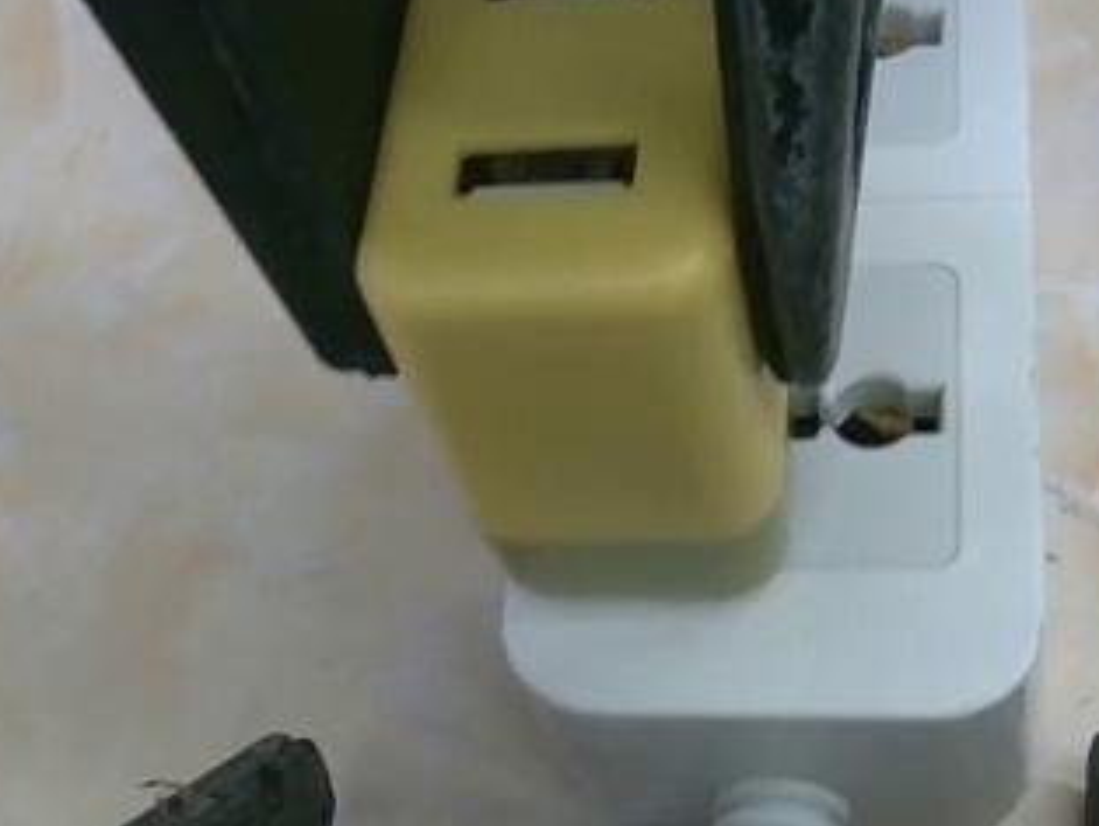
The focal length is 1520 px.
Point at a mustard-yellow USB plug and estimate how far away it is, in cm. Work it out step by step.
Position in the image: (547, 257)
Edge pixels: (360, 259), (726, 195)
Span in the image = √((726 - 360)² + (259 - 195)²) = 372 px
Actual span ≈ 2.4 cm
Depth = focal length × actual span / span in the image = 1520 × 2.4 / 372 = 9.8 cm
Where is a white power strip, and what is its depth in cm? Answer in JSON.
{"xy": [834, 677], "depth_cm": 12.7}
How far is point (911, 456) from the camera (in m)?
0.136
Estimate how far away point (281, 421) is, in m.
0.189
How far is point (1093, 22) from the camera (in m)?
0.200
